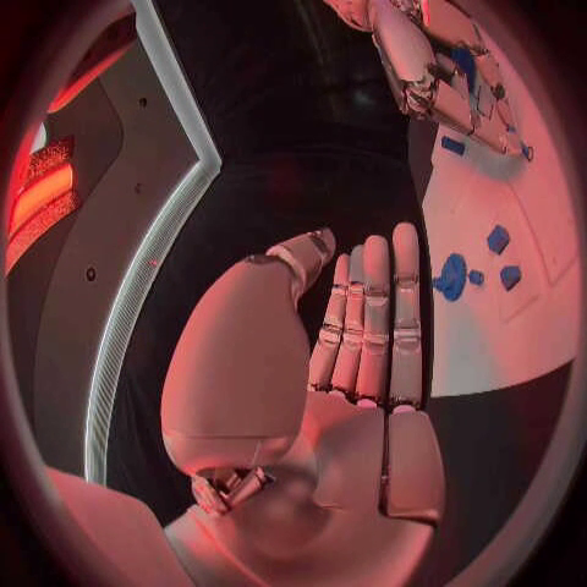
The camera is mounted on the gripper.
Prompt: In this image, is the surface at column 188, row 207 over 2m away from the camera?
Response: no

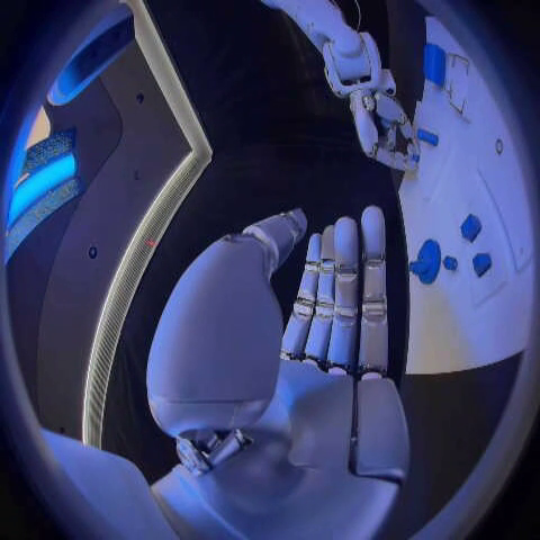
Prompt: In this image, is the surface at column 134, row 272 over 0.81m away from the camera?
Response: yes

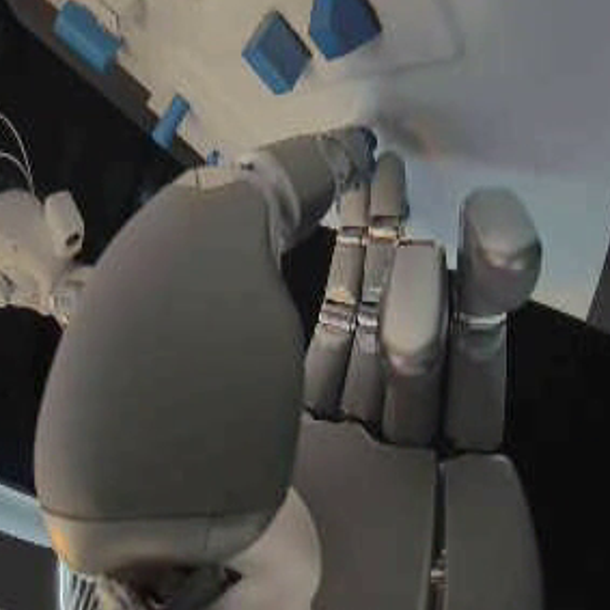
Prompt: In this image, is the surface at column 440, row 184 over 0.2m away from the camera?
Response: no

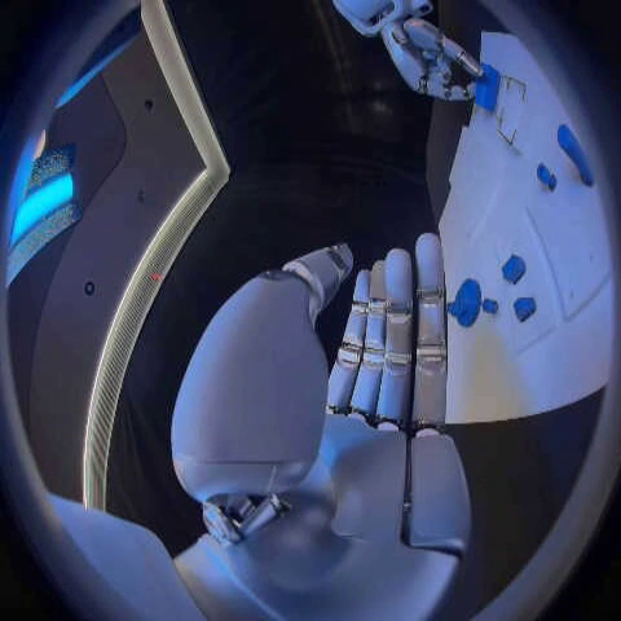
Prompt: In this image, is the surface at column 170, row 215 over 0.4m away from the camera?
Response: yes

